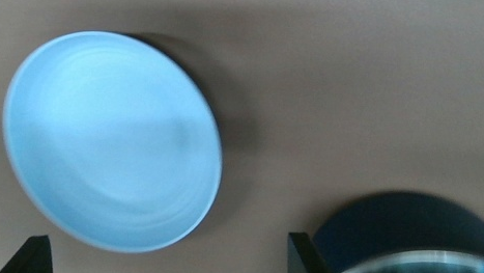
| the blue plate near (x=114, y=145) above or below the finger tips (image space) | above |
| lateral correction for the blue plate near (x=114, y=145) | left: 6.2 centimeters |
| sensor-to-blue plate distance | 36.5 centimeters |
